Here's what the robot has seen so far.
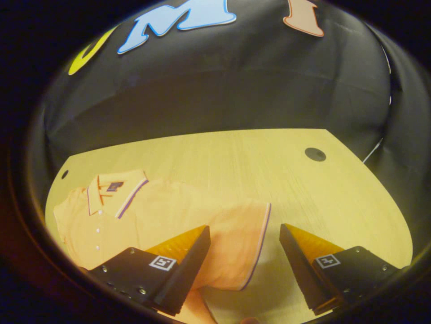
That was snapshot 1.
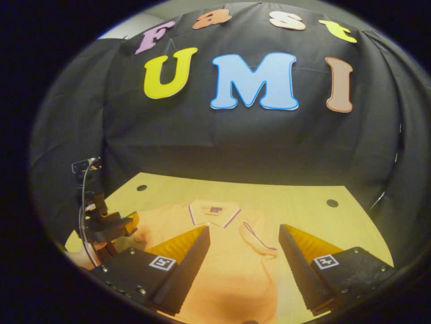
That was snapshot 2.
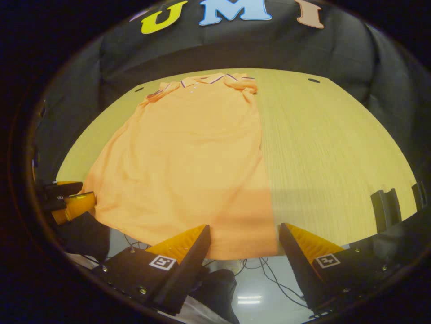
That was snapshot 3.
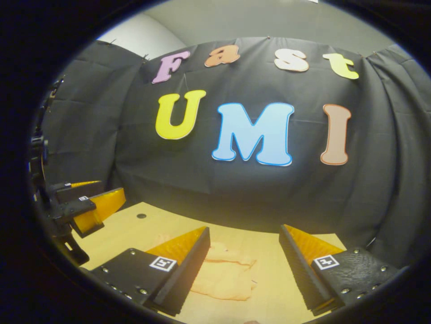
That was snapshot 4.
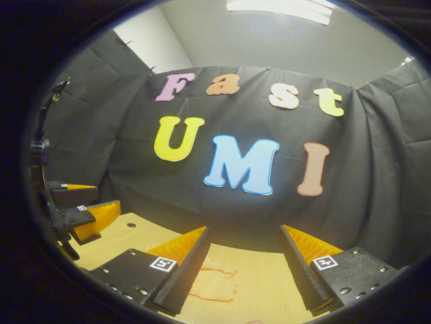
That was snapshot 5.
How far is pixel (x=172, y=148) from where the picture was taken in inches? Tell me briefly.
Pixel (x=172, y=148) sits 32.1 inches from the camera.

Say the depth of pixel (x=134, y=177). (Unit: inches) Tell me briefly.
Pixel (x=134, y=177) sits 32.4 inches from the camera.

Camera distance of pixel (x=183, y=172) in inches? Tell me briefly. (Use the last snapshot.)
Pixel (x=183, y=172) appears at a camera distance of 29.7 inches.

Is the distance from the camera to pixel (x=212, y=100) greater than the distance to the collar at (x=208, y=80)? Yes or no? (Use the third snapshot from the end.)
No

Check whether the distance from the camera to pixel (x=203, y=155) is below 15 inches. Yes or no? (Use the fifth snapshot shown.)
No

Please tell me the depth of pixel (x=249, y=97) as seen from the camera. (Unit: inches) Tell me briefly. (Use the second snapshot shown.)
Pixel (x=249, y=97) sits 18.9 inches from the camera.

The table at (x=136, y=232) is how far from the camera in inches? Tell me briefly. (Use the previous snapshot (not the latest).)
The z-distance from the camera to the table at (x=136, y=232) is 19.1 inches.

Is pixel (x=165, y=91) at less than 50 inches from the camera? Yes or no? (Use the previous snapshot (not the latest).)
Yes

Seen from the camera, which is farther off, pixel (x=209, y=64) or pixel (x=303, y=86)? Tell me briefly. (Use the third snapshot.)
Comparing how far pixel (x=209, y=64) and pixel (x=303, y=86) are from the camera, the farther is pixel (x=209, y=64).

